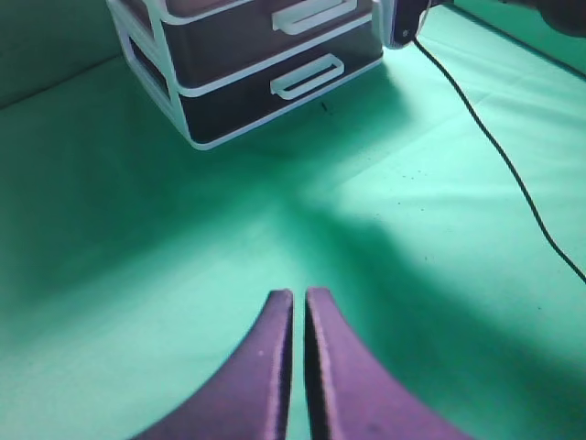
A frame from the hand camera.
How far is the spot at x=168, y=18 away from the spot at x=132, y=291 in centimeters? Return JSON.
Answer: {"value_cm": 28.4}
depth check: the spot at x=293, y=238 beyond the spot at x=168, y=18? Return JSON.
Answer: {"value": true}
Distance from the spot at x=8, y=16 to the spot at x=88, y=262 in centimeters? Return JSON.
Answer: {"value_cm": 33.4}
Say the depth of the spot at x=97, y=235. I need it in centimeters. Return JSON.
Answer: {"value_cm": 52.6}
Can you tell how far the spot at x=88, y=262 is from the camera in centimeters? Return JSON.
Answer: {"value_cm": 50.6}
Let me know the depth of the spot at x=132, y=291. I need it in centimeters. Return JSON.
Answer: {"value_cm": 48.9}
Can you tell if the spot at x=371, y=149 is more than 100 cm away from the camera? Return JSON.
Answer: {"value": false}
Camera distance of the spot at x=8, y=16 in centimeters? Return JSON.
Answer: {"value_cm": 56.9}
